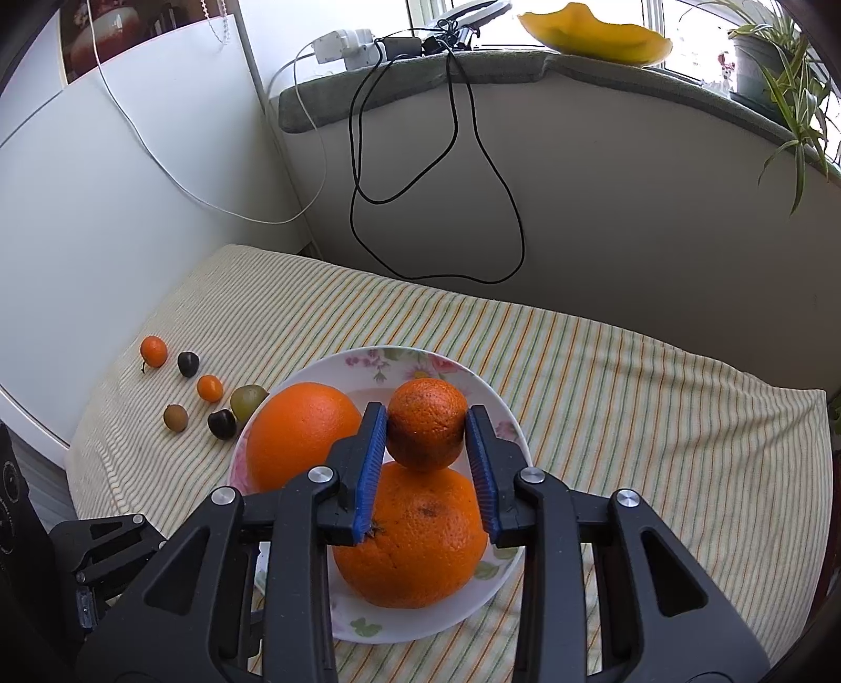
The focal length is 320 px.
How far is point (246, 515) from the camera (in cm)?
6.4
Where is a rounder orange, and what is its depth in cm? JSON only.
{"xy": [411, 535], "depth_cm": 10.1}
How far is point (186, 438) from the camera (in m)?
0.219
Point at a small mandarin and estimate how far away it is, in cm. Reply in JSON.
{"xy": [427, 423], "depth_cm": 11.3}
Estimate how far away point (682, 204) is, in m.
0.255
